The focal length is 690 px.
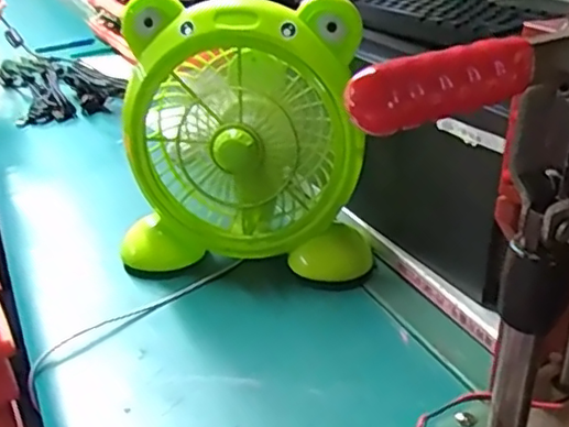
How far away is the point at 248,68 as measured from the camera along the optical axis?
0.733m

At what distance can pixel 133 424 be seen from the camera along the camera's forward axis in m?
0.527

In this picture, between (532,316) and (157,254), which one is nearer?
(532,316)

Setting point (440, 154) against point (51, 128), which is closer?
point (440, 154)

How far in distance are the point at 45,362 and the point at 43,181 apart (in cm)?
43.7

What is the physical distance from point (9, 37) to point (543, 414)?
1.206m

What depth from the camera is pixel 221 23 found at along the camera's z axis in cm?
65.1

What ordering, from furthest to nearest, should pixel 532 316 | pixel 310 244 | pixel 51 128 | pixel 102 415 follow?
1. pixel 51 128
2. pixel 310 244
3. pixel 102 415
4. pixel 532 316

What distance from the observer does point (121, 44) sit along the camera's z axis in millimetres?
1582

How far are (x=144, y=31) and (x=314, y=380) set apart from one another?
364 mm

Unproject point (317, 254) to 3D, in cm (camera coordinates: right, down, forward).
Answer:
(3.4, 4.2, 70.3)

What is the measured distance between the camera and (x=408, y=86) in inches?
6.77

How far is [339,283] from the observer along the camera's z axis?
0.690 meters

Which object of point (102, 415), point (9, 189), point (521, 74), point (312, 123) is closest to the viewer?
point (521, 74)

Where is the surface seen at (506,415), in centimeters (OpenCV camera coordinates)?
(8.9, 8.1, 27.4)

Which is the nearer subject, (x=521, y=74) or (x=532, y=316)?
(x=521, y=74)

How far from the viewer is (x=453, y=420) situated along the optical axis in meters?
0.309

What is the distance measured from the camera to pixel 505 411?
273mm

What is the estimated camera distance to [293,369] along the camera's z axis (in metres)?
0.575

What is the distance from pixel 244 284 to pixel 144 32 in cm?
26.7

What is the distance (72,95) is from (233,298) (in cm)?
71.6

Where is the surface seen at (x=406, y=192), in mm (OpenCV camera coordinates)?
(140, -25, 785)

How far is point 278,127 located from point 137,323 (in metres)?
0.228
